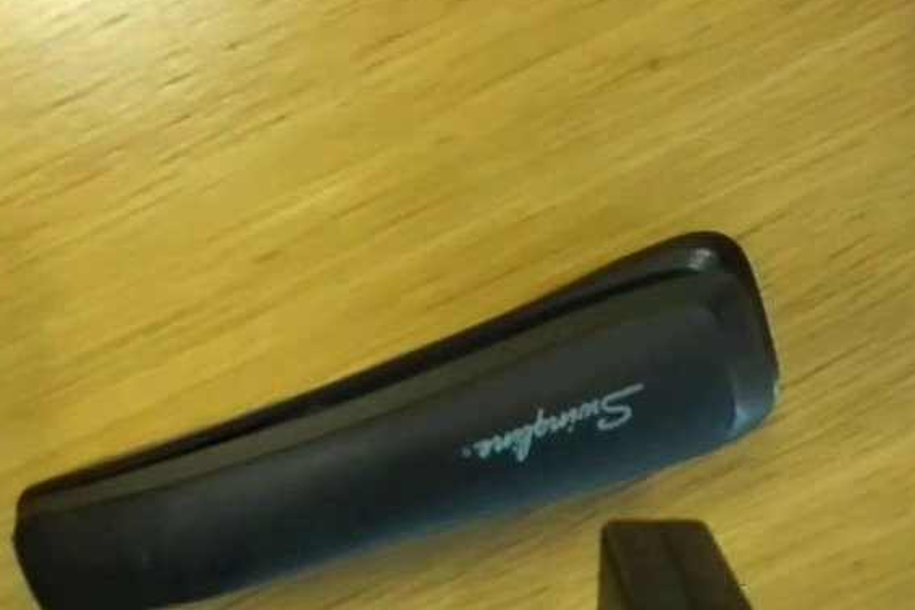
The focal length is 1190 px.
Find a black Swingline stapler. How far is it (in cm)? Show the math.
Position in the image: (393, 452)
Edge pixels: (36, 599), (766, 316)
Span in pixels = √((766 − 36)² + (599 − 316)²) = 783 px
Physical span ≈ 15.8 cm
Depth = focal length × physical span / span in pixels = 1190 × 15.8 / 783 = 24.0 cm
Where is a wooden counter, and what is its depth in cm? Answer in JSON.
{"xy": [199, 207], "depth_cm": 26.2}
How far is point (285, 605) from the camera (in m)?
0.28
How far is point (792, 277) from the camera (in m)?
0.27
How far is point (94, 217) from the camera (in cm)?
26.2
